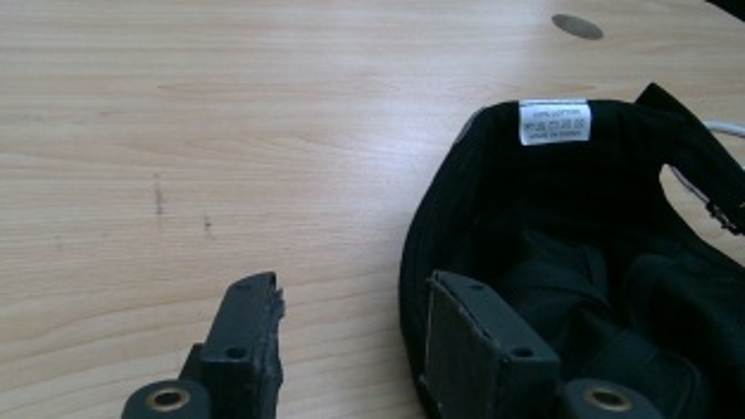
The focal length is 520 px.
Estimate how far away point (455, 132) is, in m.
0.322
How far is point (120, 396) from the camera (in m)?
0.178
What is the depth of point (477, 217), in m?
0.237
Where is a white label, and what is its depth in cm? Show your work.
Location: (553, 120)
Edge pixels: (520, 123), (591, 123)
Span in the image = 591 - 520 = 71 px
True span ≈ 3.1 cm
Distance = focal length * true span / span in the image = 520 * 3.1 / 71 = 22.7 cm
